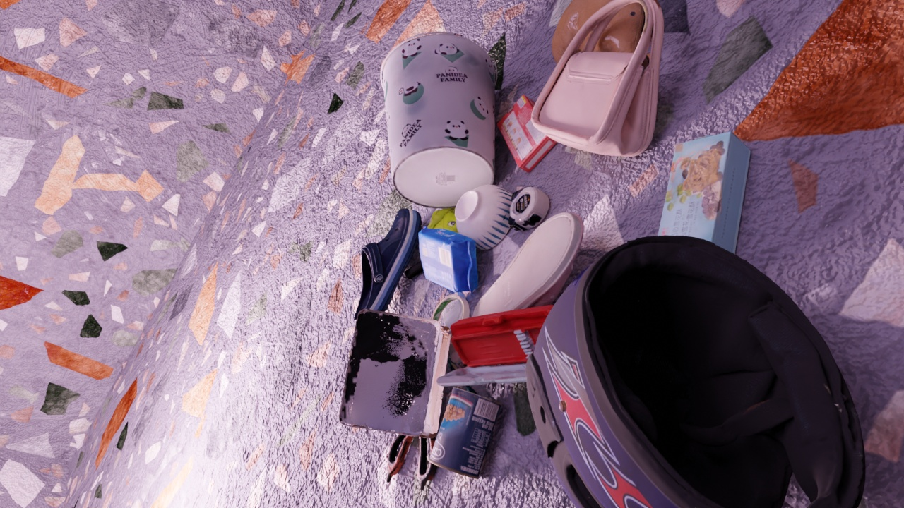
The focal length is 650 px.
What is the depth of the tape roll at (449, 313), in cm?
106.6
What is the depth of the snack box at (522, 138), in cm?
114.5
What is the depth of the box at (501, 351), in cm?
89.7
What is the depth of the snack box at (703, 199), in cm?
76.9
